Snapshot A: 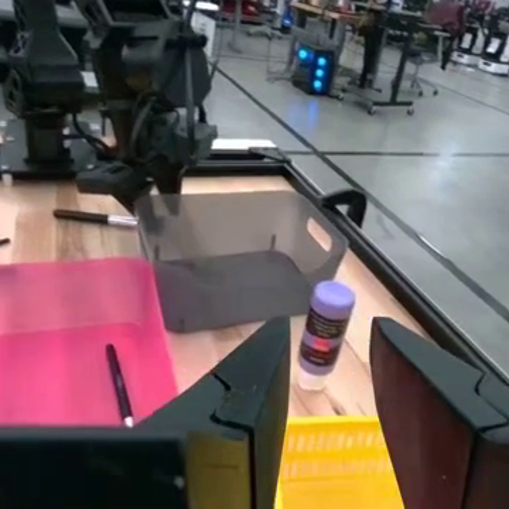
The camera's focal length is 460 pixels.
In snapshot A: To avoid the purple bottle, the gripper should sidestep left.
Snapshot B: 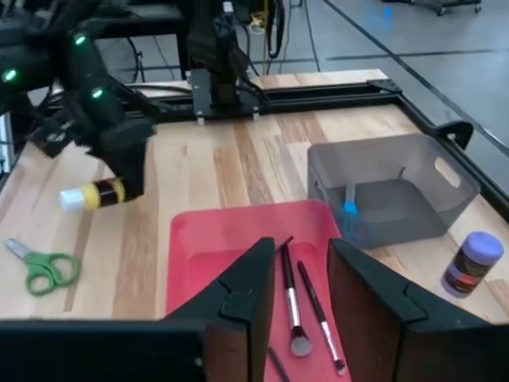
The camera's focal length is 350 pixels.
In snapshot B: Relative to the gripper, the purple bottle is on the right.
